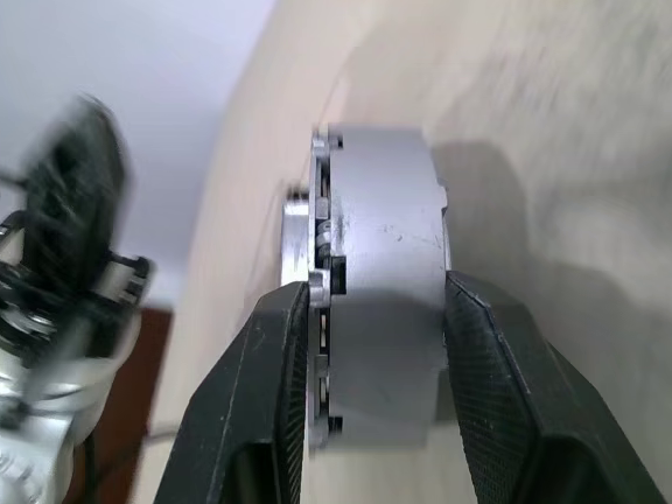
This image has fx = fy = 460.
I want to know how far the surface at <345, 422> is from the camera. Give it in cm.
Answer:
10.1
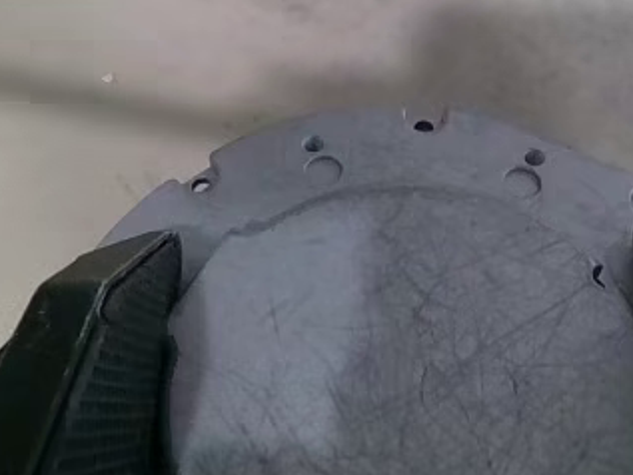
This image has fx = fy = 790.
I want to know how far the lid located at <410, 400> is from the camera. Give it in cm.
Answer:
8.8
